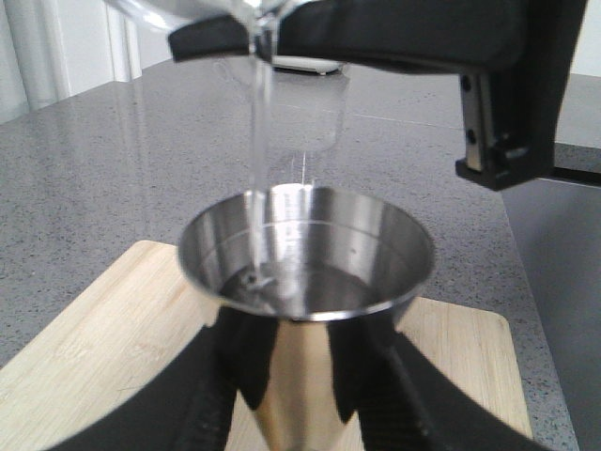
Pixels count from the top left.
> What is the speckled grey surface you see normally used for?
It looks like a countertop, which is normally used for preparing food and setting things down.
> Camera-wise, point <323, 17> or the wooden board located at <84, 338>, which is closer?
point <323, 17>
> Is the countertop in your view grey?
Yes, it's grey.
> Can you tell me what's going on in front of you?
I see a shiny metal cup held close to my camera, with black gripper parts above and below it. A clear, whitish stream or rod reaches down into the cup from the top of the view. Behind it are a pale board and a speckled grey surface.
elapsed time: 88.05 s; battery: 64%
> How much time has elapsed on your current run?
88.05 seconds have elapsed.
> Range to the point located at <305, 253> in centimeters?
10.9 cm
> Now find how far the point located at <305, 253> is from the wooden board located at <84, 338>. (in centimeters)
21.9 cm
